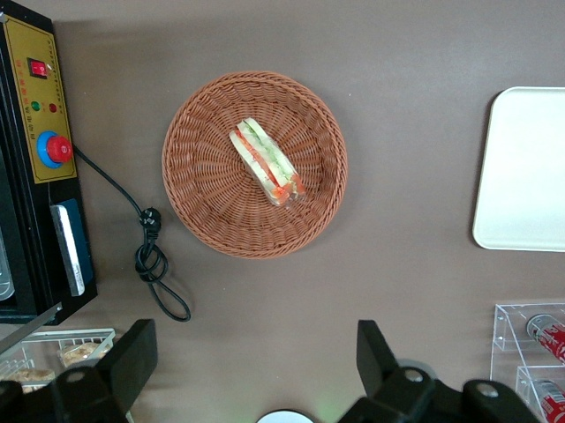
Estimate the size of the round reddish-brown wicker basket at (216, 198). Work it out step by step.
True size ≈ 28.8 cm
Edge pixels: (254, 72), (254, 257)
Apparent size = 257 - 72 = 185 px
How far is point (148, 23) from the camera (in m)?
0.55
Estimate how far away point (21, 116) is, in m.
0.48
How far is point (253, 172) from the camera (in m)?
0.50
